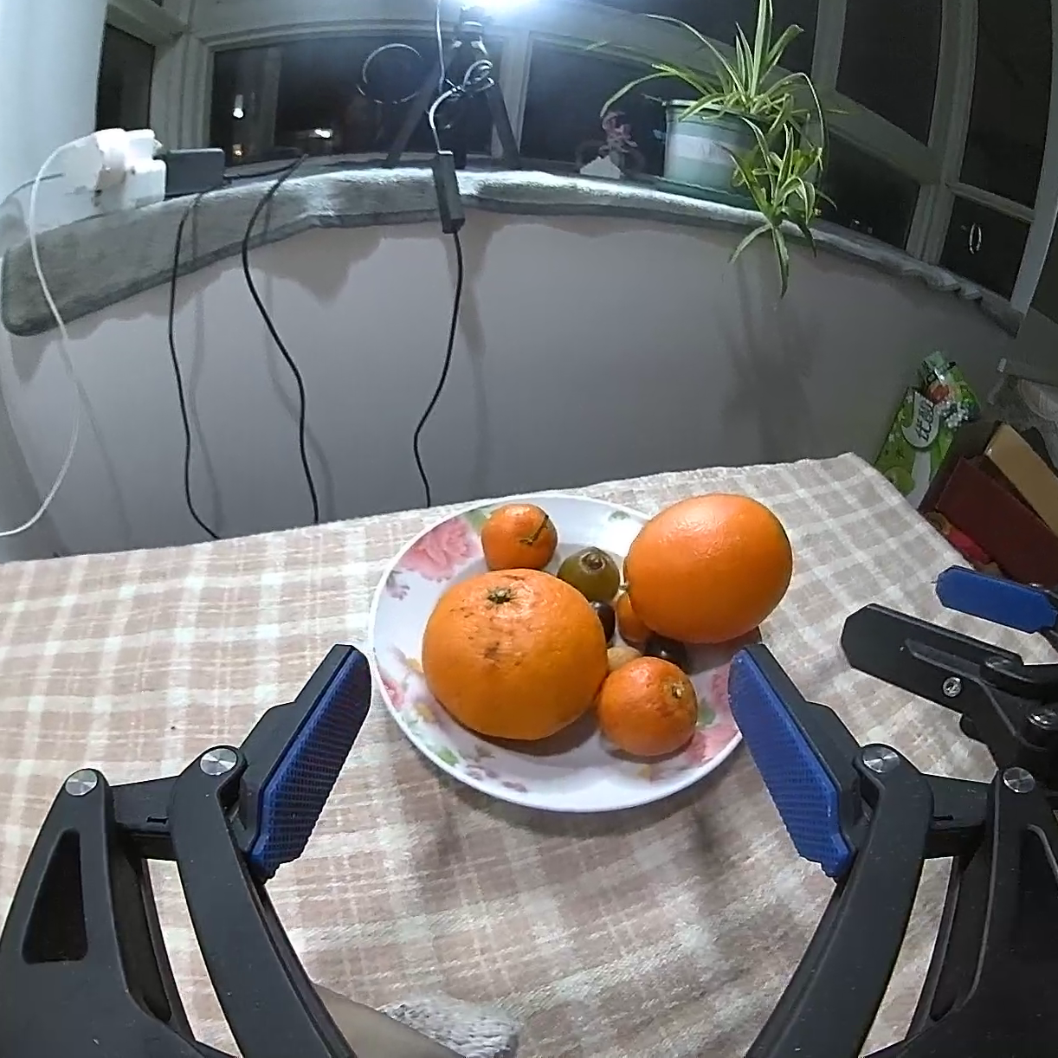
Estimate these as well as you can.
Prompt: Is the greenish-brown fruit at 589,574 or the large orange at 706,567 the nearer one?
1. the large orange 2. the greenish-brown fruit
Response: 1. the large orange

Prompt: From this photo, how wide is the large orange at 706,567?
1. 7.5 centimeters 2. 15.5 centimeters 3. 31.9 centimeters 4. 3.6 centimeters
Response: 1. 7.5 centimeters

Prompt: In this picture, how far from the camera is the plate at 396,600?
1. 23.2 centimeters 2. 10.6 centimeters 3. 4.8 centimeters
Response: 1. 23.2 centimeters

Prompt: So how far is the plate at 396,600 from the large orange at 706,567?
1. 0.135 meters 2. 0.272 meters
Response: 1. 0.135 meters

